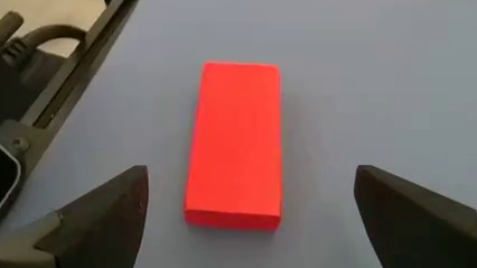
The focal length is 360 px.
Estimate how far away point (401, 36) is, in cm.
16.5
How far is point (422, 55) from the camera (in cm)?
15.8
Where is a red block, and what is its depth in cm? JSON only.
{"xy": [233, 193], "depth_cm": 11.5}
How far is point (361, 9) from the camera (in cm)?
17.7
